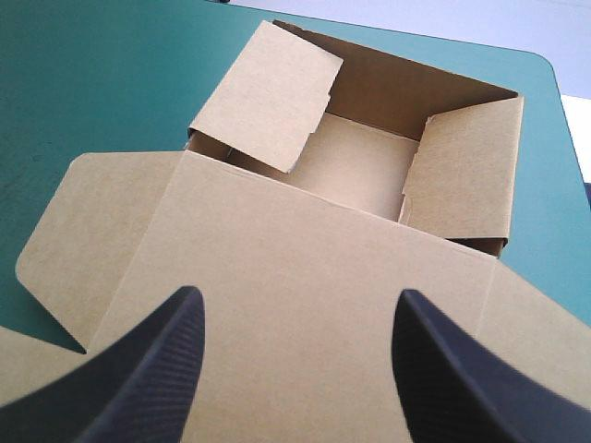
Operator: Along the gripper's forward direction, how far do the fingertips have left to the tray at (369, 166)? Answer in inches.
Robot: 14.7 inches
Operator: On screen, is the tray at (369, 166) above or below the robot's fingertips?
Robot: above
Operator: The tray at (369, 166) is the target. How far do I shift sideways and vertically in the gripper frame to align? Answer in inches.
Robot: right: 3.1 inches, down: 2.7 inches
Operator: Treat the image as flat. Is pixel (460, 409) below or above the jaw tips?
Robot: below
